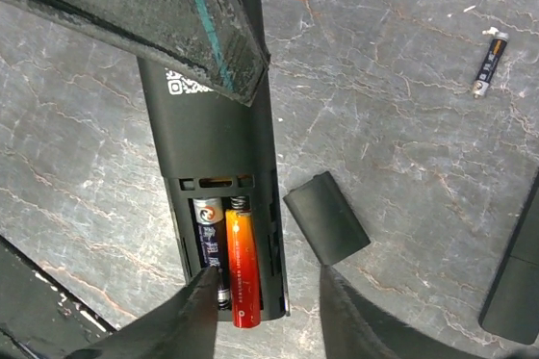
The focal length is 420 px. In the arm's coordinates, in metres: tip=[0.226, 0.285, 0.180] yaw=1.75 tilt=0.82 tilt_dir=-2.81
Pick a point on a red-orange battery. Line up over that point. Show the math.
Red-orange battery: pixel (244, 273)
Going straight down, the gripper lands at: (269, 273)
Offset right in the image ≈ -0.008 m
Offset up in the image ≈ 0.001 m
Image right, in the arm's axes = (cos(yaw), sin(yaw)) = (cos(1.75), sin(1.75)) = (-0.178, 0.984)
Image up, in the arm's axes = (-sin(yaw), cos(yaw)) = (-0.984, -0.178)
Move = offset right · image right + offset up · image up = -0.008 · (-0.178, 0.984) + 0.001 · (-0.984, -0.178) = (0.000, -0.008) m
Target = tip + move = (0.226, 0.285) + (0.000, -0.008) = (0.226, 0.277) m
Distance to move = √(0.000² + (-0.008)²) = 0.008 m
Lined up already (within 0.02 m)? 0.008 < 0.02, so yes
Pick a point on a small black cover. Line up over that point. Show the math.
Small black cover: pixel (318, 206)
Going straight down, the gripper lands at: (269, 273)
Offset right in the image ≈ 0.010 m
Offset up in the image ≈ 0.021 m
Image right, in the arm's axes = (cos(yaw), sin(yaw)) = (cos(1.75), sin(1.75)) = (-0.178, 0.984)
Image up, in the arm's axes = (-sin(yaw), cos(yaw)) = (-0.984, -0.178)
Move = offset right · image right + offset up · image up = 0.010 · (-0.178, 0.984) + 0.021 · (-0.984, -0.178) = (-0.022, 0.006) m
Target = tip + move = (0.226, 0.285) + (-0.022, 0.006) = (0.204, 0.291) m
Distance to move = √((-0.022)² + 0.006²) = 0.023 m
Lined up already (within 0.02 m)? 0.023 ≥ 0.02, so no
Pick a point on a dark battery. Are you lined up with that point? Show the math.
Dark battery: pixel (500, 42)
Going straight down, the gripper lands at: (269, 273)
Offset right in the image ≈ 0.130 m
Offset up in the image ≈ 0.129 m
Image right, in the arm's axes = (cos(yaw), sin(yaw)) = (cos(1.75), sin(1.75)) = (-0.178, 0.984)
Image up, in the arm's axes = (-sin(yaw), cos(yaw)) = (-0.984, -0.178)
Move = offset right · image right + offset up · image up = 0.130 · (-0.178, 0.984) + 0.129 · (-0.984, -0.178) = (-0.150, 0.105) m
Target = tip + move = (0.226, 0.285) + (-0.150, 0.105) = (0.076, 0.390) m
Distance to move = √((-0.150)² + 0.105²) = 0.183 m
Lined up (within 0.02 m)? 0.183 ≥ 0.02, so no
